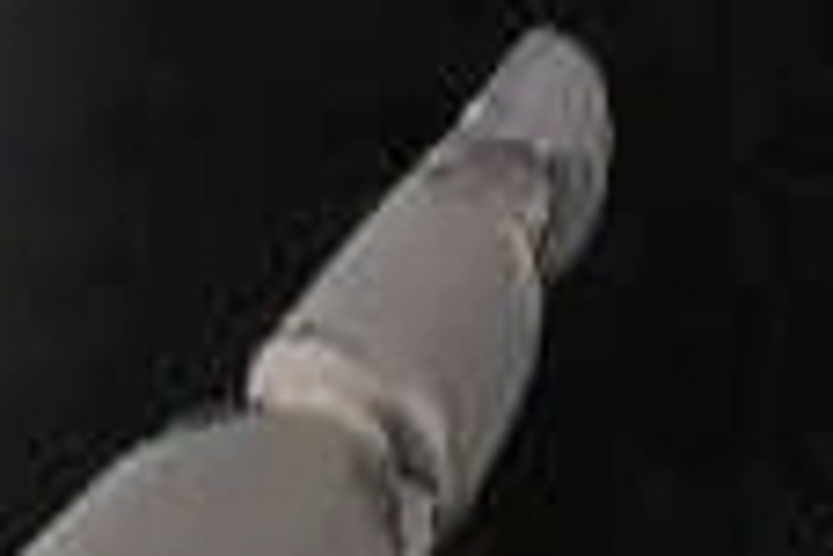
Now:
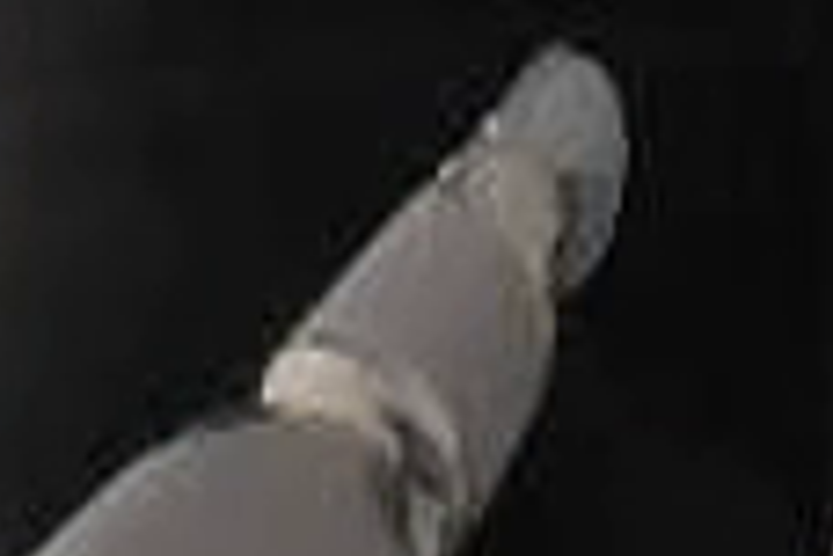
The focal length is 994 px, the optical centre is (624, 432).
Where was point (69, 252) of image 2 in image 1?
[23, 357]
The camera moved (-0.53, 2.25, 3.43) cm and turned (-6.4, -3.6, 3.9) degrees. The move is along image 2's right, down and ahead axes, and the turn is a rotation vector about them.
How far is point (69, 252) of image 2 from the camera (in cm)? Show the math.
Match in image 1: (23, 357)
Lens distortion: too large to triangulate
Estimated depth ≈ 99.7 cm
